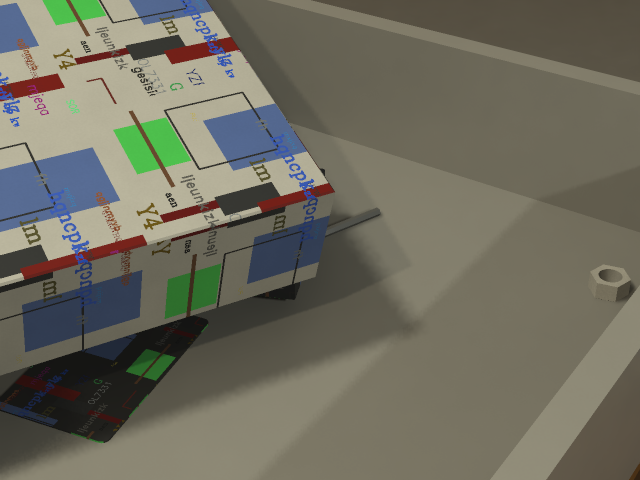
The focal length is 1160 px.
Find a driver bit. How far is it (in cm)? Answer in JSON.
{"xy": [352, 221], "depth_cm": 57.7}
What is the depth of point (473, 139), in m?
0.60
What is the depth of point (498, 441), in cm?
44.8
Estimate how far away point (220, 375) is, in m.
0.48
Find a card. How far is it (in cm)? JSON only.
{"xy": [100, 381], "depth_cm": 47.8}
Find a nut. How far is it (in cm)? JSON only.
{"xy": [609, 283], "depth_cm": 52.2}
